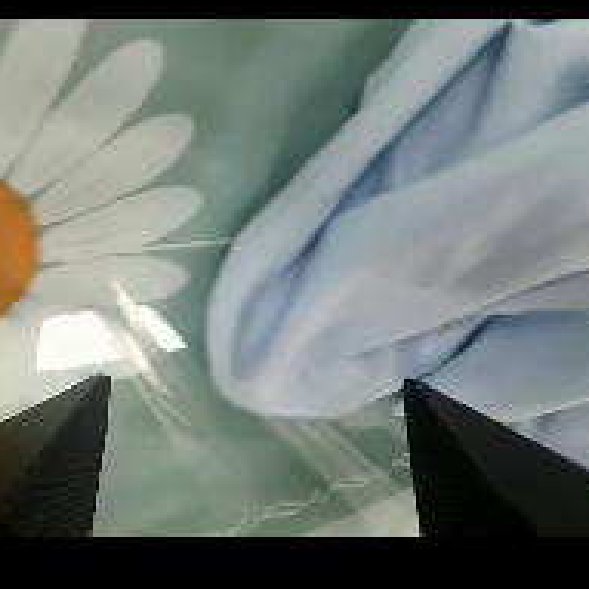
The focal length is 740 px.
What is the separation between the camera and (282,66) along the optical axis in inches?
7.50

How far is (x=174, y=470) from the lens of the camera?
23.4cm

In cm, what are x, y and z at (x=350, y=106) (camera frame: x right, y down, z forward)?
(1.6, -5.4, 21.1)

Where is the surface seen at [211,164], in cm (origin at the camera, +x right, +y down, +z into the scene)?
(-2.1, -3.3, 19.0)

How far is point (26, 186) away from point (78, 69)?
28 mm

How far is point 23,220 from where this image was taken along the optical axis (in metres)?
0.163

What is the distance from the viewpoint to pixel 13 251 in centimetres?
16.5

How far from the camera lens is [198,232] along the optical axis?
0.197 m

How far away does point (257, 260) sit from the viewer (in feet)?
0.668

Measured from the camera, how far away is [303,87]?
198 millimetres

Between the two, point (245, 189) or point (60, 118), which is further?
point (245, 189)

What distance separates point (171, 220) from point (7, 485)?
117mm

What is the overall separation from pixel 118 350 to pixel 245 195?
54 millimetres

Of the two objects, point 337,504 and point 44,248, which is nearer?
point 44,248

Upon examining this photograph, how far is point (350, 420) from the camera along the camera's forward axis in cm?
28.4

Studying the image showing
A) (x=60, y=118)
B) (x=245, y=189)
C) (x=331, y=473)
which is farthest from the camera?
(x=331, y=473)

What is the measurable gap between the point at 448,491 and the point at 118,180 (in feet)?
0.364

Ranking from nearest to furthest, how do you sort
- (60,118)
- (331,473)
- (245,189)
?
1. (60,118)
2. (245,189)
3. (331,473)

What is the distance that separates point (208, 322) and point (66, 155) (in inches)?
2.63

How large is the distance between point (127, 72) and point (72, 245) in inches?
1.67

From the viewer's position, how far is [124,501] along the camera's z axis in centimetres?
22.6

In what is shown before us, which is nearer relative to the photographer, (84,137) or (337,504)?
(84,137)

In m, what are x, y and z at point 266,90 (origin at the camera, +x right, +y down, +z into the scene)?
(-0.007, -0.053, 0.191)
